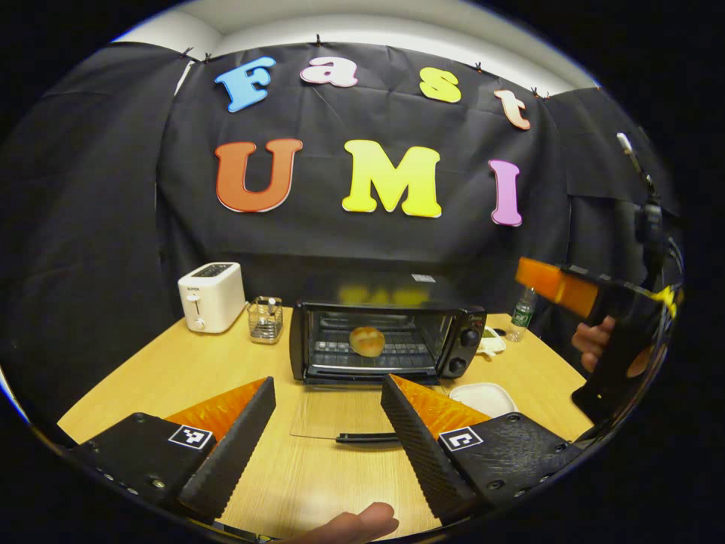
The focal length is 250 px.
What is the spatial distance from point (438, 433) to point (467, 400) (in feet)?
1.256

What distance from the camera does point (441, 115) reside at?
2.287 ft

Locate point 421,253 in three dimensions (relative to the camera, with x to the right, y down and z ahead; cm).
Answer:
(19.2, -6.8, 76.2)

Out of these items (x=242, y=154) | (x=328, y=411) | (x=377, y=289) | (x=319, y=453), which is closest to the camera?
(x=319, y=453)

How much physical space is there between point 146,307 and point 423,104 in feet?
4.239

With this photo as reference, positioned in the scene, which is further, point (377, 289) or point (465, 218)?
point (465, 218)

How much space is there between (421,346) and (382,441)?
0.244 meters

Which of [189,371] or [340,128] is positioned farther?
[340,128]

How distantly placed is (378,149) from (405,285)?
541 mm

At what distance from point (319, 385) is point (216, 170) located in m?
0.780

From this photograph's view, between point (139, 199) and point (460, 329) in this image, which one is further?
point (139, 199)

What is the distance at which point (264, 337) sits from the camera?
1.616ft

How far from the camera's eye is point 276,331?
512mm

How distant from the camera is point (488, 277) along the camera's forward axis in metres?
0.818

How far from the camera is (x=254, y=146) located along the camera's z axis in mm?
636

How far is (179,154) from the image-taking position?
549 mm

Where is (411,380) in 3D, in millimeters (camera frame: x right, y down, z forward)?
(98, 227, 403)

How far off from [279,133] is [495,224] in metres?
0.829

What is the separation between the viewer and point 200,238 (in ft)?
2.173

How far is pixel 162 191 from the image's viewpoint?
57.2 centimetres

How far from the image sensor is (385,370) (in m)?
0.401

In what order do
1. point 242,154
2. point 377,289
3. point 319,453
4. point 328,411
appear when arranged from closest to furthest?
1. point 319,453
2. point 328,411
3. point 377,289
4. point 242,154

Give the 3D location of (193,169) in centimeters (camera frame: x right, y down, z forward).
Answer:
(-54.9, -39.9, 59.2)
